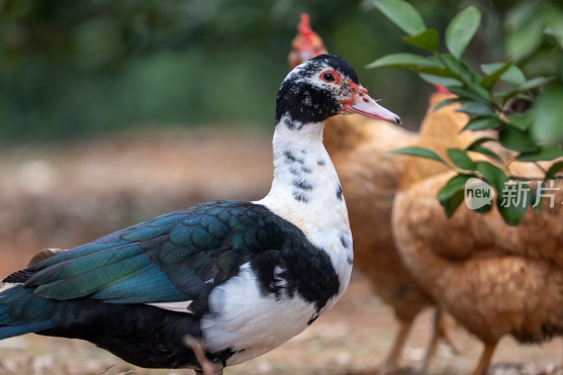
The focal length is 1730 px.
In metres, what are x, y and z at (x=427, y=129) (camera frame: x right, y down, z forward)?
(1.00, -0.39, 11.81)

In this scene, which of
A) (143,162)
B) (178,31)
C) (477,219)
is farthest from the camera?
(143,162)

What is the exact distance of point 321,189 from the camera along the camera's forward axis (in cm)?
756

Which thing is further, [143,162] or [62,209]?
[143,162]

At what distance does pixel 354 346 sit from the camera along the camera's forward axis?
581 inches

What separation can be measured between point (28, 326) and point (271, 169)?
2115 cm

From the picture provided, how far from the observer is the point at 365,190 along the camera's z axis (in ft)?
40.2

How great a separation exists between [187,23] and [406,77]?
12084 mm

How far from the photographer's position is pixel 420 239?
10.8 meters

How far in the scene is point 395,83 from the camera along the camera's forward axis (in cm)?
3157

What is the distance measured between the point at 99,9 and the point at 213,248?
11.3 meters

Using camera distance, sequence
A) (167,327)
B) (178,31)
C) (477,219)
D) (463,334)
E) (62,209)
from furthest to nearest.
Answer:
(62,209) → (178,31) → (463,334) → (477,219) → (167,327)

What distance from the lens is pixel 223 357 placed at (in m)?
7.05

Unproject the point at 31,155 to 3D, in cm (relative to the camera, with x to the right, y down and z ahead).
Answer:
(-428, -55, 2960)

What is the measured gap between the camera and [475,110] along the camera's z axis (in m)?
6.67

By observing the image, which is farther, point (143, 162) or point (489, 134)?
point (143, 162)

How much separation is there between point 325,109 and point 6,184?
56.6 ft

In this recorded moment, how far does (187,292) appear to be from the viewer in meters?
6.85

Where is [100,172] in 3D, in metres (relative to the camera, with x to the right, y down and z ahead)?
(-2.77, -0.23, 26.46)

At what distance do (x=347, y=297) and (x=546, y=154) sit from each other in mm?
11080

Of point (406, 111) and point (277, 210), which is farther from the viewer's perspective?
point (406, 111)

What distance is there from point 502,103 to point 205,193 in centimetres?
1708

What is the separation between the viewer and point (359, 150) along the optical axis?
1259cm
